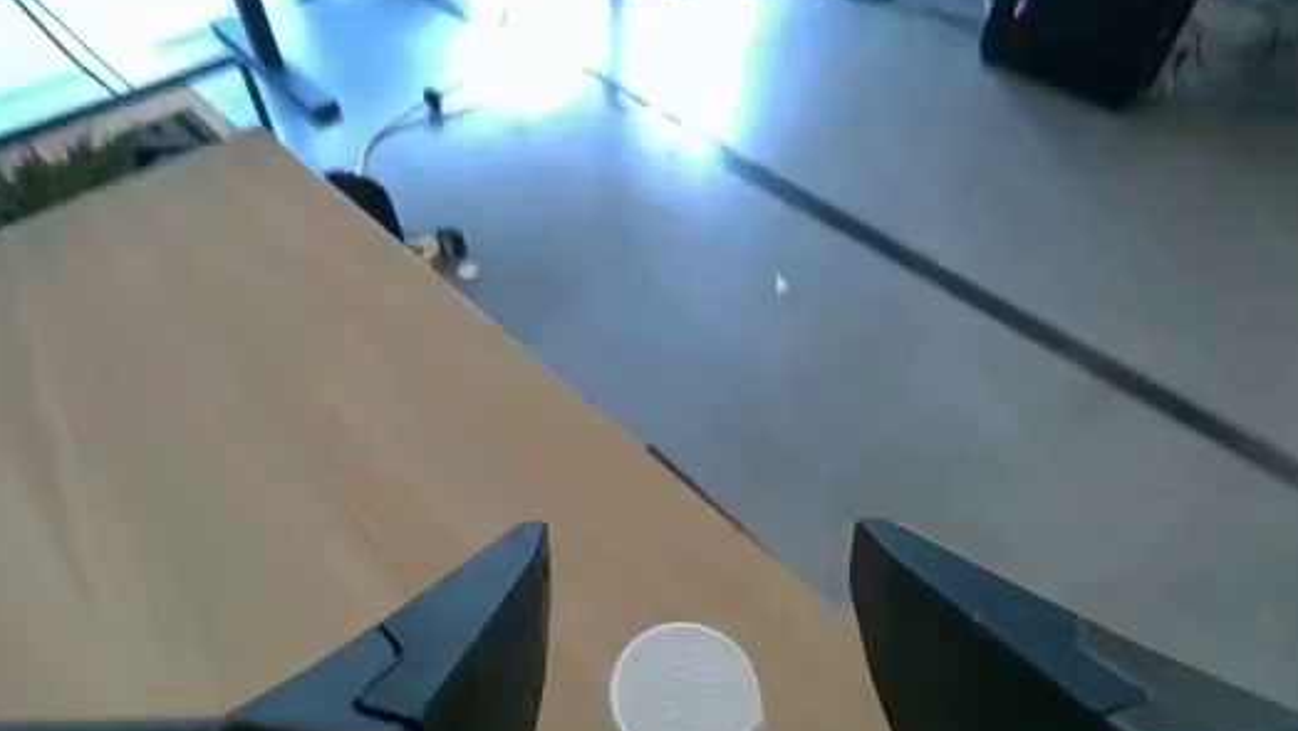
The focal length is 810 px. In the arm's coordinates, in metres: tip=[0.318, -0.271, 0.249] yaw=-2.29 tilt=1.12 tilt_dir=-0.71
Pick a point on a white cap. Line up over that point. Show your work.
White cap: at (684, 685)
Going straight down, the gripper lands at: (701, 688)
Gap right in the image ≈ -0.003 m
Gap up in the image ≈ 0.000 m
Image right, in the arm's axes = (cos(yaw), sin(yaw)) = (cos(-2.29), sin(-2.29)) = (-0.659, -0.752)
Image up, in the arm's axes = (-sin(yaw), cos(yaw)) = (0.752, -0.659)
Move = gap right · image right + gap up · image up = -0.003 · (-0.659, -0.752) + 0.000 · (0.752, -0.659) = (0.002, 0.002) m
New position = tip + move = (0.318, -0.271) + (0.002, 0.002) = (0.320, -0.269) m
Length of the move = √(0.002² + 0.002²) = 0.003 m
Lined up already (within 0.02 m)? 0.003 < 0.02, so yes
